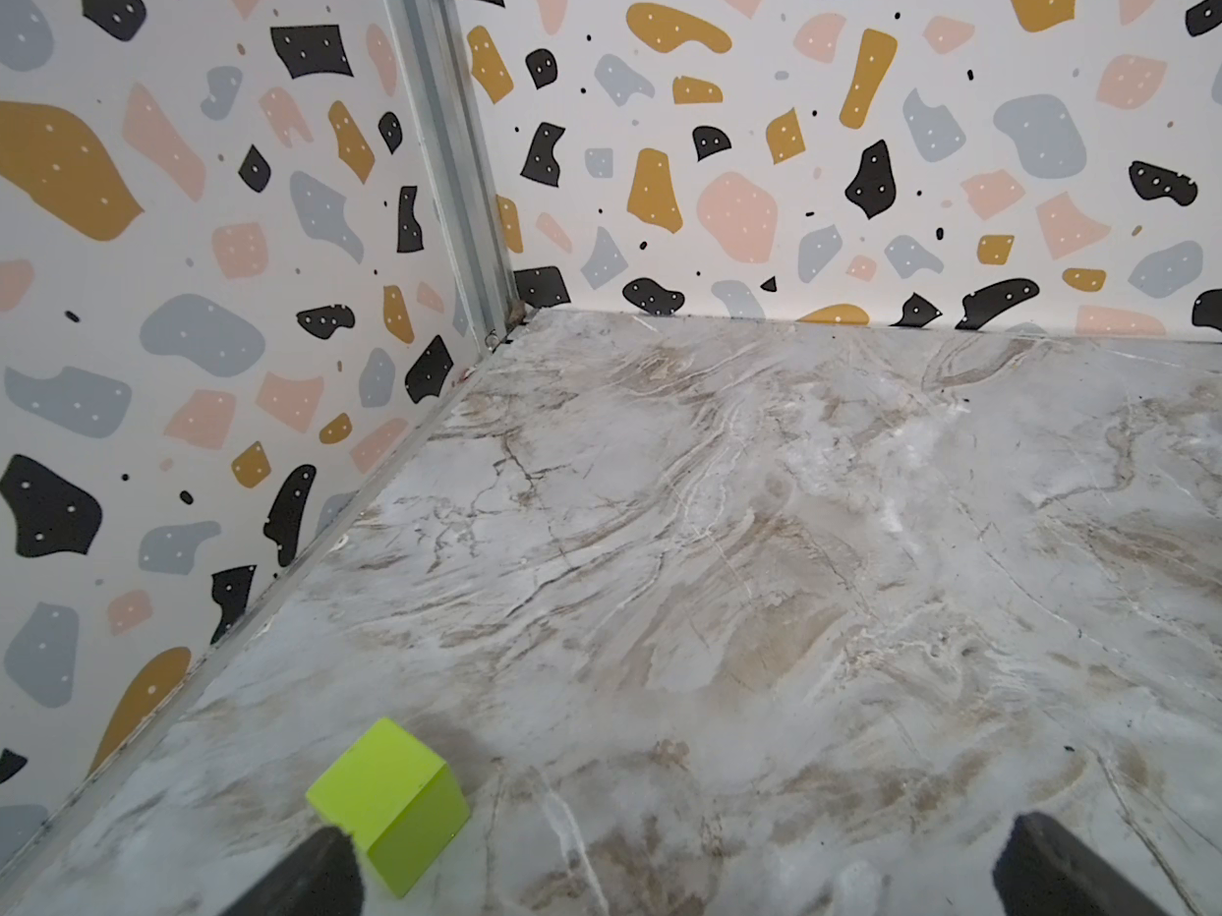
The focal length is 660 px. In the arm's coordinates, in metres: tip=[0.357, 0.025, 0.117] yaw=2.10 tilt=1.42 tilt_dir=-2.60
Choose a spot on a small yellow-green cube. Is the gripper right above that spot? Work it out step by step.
Small yellow-green cube: at (392, 802)
Spot straight below the gripper: below the image
Gap right in the image ≈ -0.085 m
Gap up in the image ≈ 0.058 m
Image right, in the arm's axes = (cos(yaw), sin(yaw)) = (cos(2.10), sin(2.10)) = (-0.505, 0.863)
Image up, in the arm's axes = (-sin(yaw), cos(yaw)) = (-0.863, -0.505)
Move = gap right × image right + gap up × image up = -0.085 × (-0.505, 0.863) + 0.058 × (-0.863, -0.505) = (-0.007, -0.103) m
Target = tip + move = (0.357, 0.025) + (-0.007, -0.103) = (0.350, -0.078) m
Length of the move = √((-0.007)² + (-0.103)²) = 0.103 m
Lined up (within 0.02 m)? 0.103 ≥ 0.02, so no
